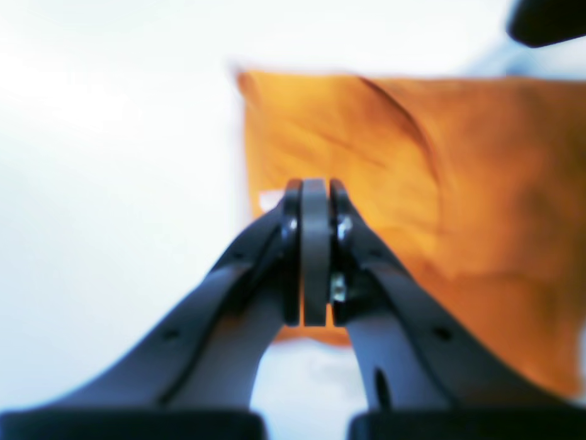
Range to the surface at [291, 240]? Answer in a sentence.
It's about 9.9 cm away.
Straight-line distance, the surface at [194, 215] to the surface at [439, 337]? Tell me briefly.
25.5 cm
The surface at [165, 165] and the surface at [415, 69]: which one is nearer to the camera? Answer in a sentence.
That's the surface at [415, 69].
